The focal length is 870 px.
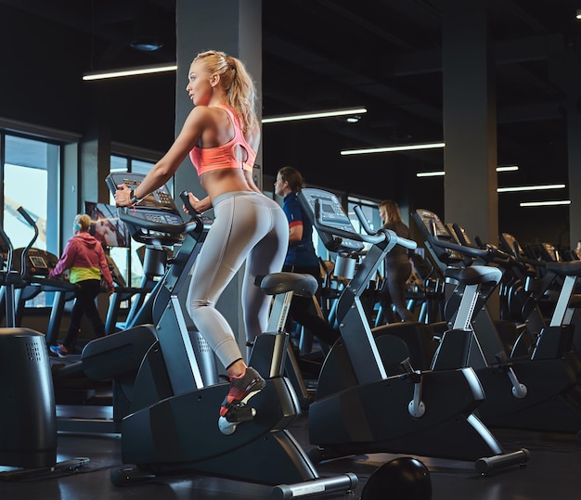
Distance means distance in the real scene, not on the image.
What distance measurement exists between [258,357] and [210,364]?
0.59 m

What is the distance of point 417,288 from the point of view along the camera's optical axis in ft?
36.3

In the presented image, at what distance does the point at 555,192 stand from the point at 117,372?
1922cm

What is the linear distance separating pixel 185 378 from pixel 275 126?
12.2 m

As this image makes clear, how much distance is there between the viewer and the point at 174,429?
9.68 ft

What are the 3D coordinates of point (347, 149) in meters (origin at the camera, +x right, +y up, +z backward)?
(1.01, 1.78, -15.48)

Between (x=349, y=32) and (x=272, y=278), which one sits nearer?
(x=272, y=278)

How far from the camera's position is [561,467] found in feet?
10.8

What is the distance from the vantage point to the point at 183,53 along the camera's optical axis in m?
5.17

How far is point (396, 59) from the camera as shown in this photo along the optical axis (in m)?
11.9

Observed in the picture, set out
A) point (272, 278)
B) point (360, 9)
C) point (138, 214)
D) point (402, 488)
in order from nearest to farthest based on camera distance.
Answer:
1. point (402, 488)
2. point (272, 278)
3. point (138, 214)
4. point (360, 9)

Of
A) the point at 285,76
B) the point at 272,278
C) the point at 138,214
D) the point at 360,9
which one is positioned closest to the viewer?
the point at 272,278

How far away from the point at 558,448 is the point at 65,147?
28.7 feet

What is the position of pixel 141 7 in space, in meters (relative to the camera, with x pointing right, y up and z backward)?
(-1.59, 2.59, -9.33)

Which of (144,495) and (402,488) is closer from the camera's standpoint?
(402,488)

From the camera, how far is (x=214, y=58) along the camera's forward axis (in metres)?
3.12

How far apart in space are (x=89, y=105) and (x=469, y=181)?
519cm

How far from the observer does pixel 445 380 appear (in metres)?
3.27

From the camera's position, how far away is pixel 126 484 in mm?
2928

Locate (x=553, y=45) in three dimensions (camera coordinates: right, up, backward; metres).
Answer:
(3.19, 2.48, -10.57)

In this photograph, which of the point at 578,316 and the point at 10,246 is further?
the point at 578,316

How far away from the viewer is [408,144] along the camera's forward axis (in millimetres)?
14469

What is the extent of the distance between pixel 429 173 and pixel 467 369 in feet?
47.0
